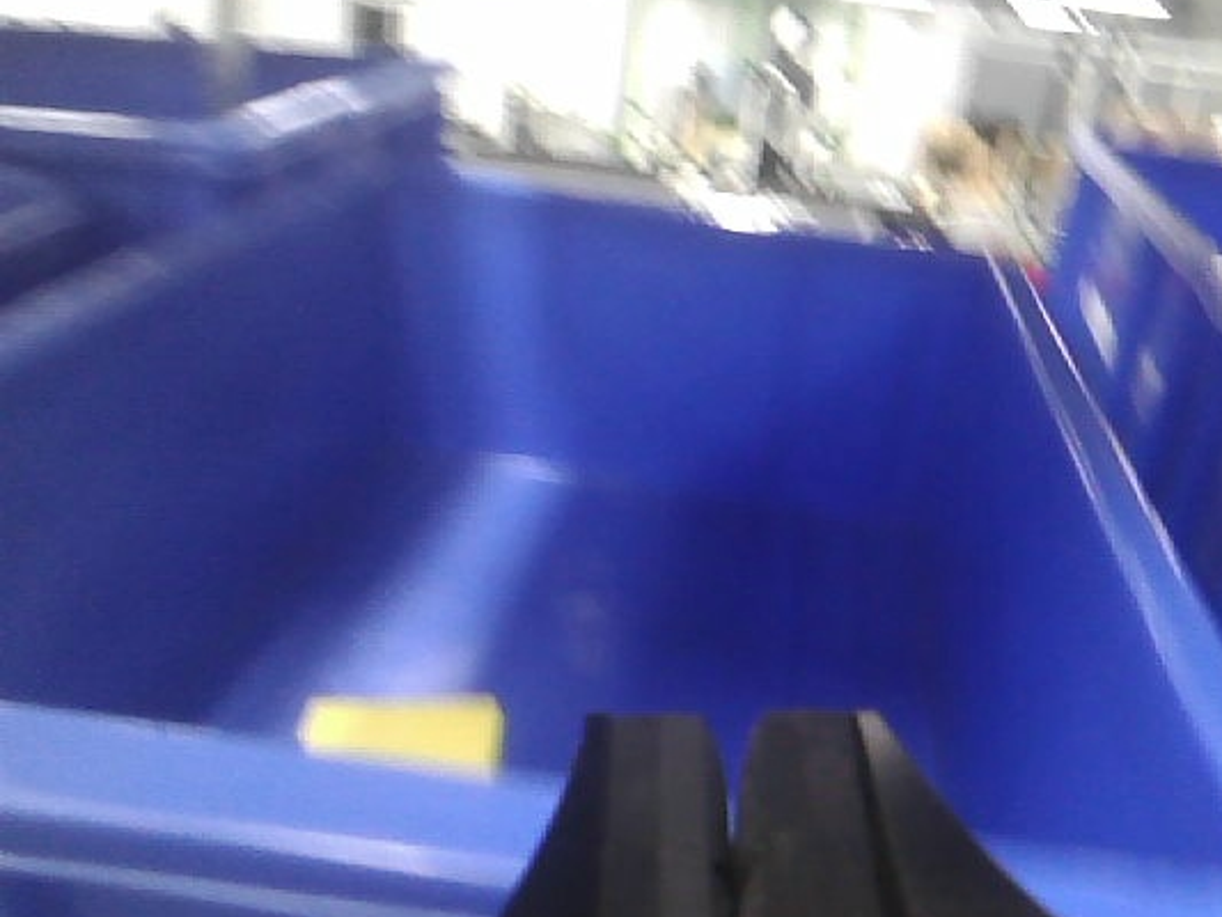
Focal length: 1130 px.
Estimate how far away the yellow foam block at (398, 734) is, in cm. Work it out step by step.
Physical span ≈ 6.3 cm
Edges: (299, 734), (503, 734)
Span in pixels = 503 - 299 = 204 px
Distance from the camera = focal length · physical span / span in pixels = 1130 · 6.3 / 204 = 34.9 cm
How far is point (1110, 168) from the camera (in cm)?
88.8
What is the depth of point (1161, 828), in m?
0.26
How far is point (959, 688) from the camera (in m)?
0.48
